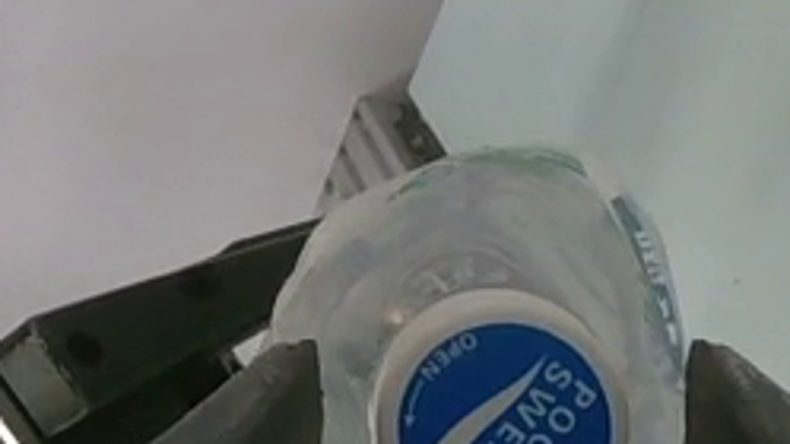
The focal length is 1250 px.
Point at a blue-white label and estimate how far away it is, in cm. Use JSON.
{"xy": [502, 420], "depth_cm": 14.3}
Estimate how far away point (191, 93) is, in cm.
84.6
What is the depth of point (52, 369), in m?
0.279
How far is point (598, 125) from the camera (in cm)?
64.4
